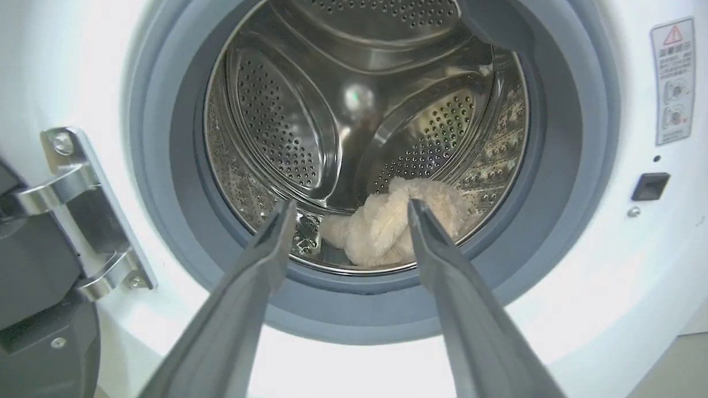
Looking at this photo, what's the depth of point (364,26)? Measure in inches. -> roughly 19.3 inches
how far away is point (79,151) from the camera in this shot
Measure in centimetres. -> roughly 18.1 centimetres
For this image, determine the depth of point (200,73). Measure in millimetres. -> roughly 190 millimetres
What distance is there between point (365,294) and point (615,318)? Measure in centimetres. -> roughly 23.7 centimetres
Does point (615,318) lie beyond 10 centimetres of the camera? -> yes
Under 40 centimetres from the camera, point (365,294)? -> yes
